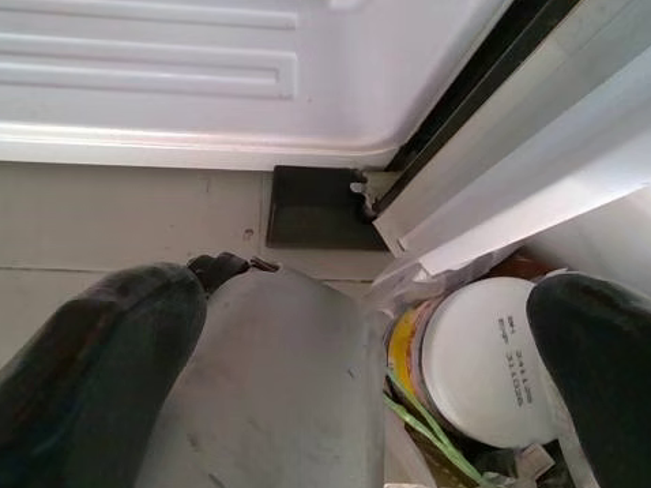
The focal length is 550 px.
1. how far away is the point at [350, 48] from the camera in this shot
34.1 centimetres.
2. What is the depth value of the point at [620, 438]?
7.8 centimetres.
3. Figure out the depth difference between the point at [170, 240] and the closer point at [12, 79]
7.7 centimetres.
4. Measure the straight-line distance from the point at [620, 438] to the point at [350, 48].
30.5 centimetres.
5. Find the depth of the point at [422, 131].
33.6 centimetres.
6. For this image, is the camera closer to the point at [292, 432] or not, when compared with the point at [490, 40]?
Yes.
7. Estimate the true distance between the point at [422, 131] and the point at [170, 240].
19.7 centimetres.
